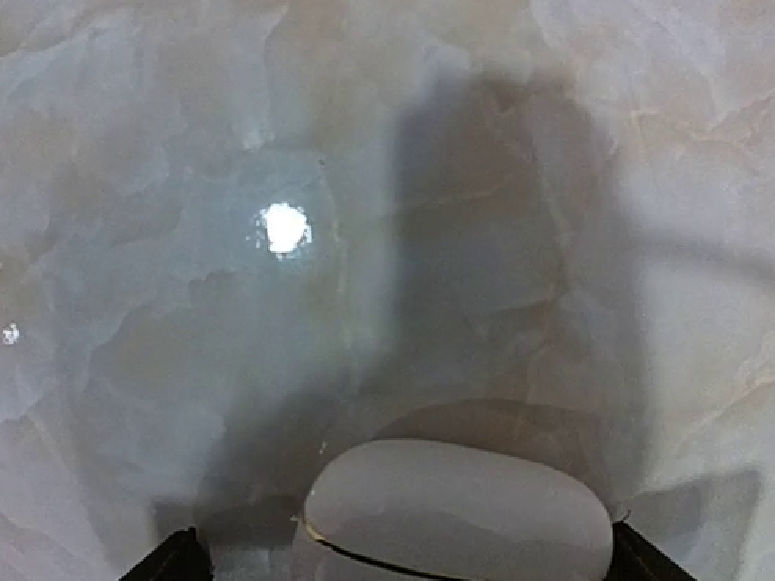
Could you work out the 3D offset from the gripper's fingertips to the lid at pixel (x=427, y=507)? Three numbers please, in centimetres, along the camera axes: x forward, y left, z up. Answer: [-2.0, -0.4, 2.1]
